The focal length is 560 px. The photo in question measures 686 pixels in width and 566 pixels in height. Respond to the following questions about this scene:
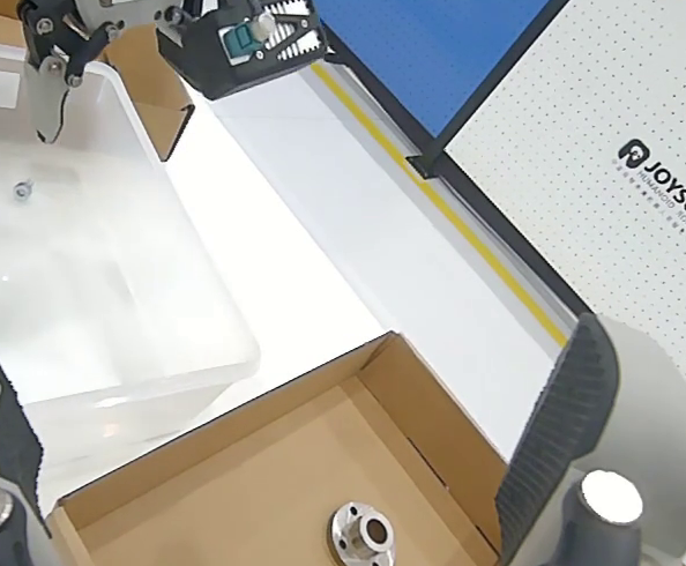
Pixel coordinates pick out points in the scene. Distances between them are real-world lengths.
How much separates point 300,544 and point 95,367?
0.178 metres

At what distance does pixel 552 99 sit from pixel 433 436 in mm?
1054

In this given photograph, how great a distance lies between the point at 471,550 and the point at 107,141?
44.3 cm

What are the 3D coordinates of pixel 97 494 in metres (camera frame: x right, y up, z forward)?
(-0.128, -0.111, 0.280)

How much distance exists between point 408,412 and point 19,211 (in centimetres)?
34.8

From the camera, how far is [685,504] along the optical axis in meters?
0.078

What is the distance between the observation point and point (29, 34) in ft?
1.025

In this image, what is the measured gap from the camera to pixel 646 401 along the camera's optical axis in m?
0.082

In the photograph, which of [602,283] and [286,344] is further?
[602,283]

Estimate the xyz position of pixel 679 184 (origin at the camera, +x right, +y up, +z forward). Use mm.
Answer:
(708, 205, 1188)

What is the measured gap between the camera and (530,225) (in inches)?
55.37

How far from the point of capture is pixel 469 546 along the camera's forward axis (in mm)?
435

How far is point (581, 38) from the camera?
3.936 feet

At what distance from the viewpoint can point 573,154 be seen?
129.3cm

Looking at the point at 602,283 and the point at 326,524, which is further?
the point at 602,283

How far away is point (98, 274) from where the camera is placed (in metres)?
0.402

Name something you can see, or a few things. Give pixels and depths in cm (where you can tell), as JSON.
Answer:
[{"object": "clear plastic bin", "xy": [105, 292]}, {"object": "round silver flange", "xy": [359, 536], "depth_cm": 37.4}]

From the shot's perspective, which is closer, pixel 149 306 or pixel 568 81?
pixel 149 306
